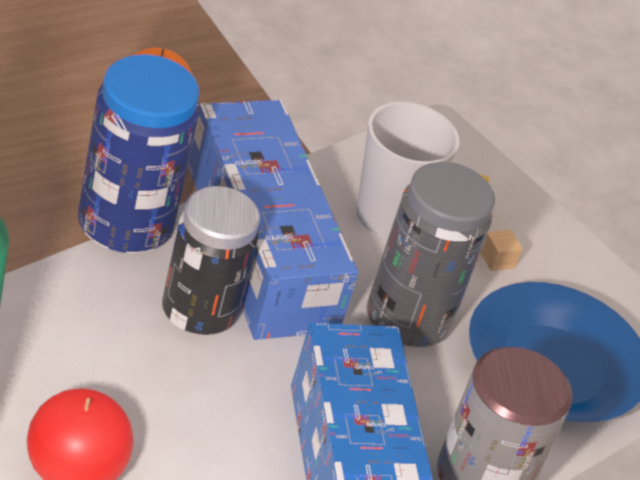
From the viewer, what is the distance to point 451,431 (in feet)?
4.387

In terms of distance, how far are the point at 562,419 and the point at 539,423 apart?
2.4cm

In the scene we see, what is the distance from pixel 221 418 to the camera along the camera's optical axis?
1361mm

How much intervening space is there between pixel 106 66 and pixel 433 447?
48.5cm

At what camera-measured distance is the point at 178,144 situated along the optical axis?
139.2 centimetres

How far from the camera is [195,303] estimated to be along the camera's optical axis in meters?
1.388

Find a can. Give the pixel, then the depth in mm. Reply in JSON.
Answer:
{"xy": [506, 418], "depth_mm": 1276}

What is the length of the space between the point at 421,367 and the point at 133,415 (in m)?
0.241

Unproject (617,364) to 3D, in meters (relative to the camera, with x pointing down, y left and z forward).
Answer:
(0.101, -0.242, 1.479)

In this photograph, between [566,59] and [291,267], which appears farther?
[566,59]

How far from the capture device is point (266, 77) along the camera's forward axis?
2789 millimetres

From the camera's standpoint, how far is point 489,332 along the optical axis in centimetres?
147.1

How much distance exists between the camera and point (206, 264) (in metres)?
1.359

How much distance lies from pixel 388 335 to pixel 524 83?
161.7 cm

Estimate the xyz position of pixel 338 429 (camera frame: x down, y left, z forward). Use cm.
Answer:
(13.3, -1.3, 128.0)

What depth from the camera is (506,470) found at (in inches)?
51.61

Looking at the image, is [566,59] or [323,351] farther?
[566,59]
